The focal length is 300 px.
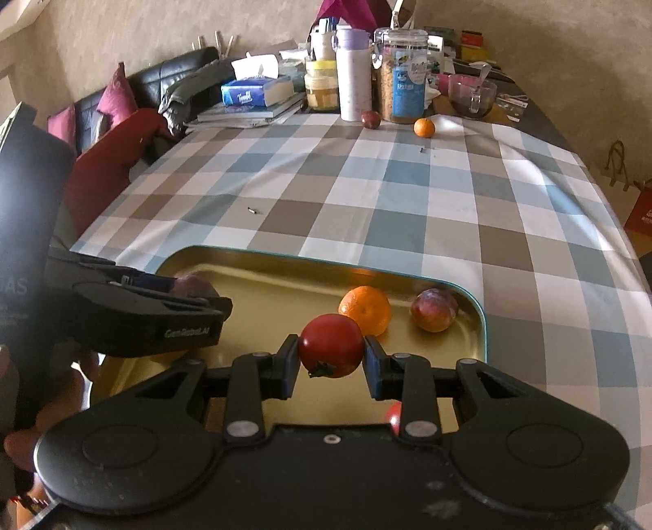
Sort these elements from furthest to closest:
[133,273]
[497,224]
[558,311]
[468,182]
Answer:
[468,182]
[497,224]
[558,311]
[133,273]

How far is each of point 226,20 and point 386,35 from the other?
5.264 feet

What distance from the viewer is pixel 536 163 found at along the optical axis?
42.7 cm

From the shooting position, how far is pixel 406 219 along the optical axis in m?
0.34

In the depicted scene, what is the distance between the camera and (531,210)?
0.34 metres

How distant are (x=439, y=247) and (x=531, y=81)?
1.56 metres

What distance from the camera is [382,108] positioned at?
534mm

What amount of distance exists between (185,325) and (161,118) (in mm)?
806

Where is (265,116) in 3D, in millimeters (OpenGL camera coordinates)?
(-152, 331, -599)

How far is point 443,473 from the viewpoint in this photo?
0.04m

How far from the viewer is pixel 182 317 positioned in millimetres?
124

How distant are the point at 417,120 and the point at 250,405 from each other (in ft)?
1.76

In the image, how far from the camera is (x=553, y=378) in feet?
0.65

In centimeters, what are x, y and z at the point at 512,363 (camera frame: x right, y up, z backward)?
(15.1, -8.1, -21.6)

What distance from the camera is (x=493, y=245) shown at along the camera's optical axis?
306 mm

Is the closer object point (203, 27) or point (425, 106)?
point (425, 106)

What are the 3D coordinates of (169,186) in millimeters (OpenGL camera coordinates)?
(-283, 138, -455)

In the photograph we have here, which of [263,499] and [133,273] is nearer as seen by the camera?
[263,499]

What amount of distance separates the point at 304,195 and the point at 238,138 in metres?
0.27

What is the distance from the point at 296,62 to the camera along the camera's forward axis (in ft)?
2.57

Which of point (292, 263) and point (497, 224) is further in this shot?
point (497, 224)

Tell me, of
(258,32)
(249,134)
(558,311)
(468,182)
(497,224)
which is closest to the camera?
(558,311)

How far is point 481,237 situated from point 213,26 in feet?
6.64
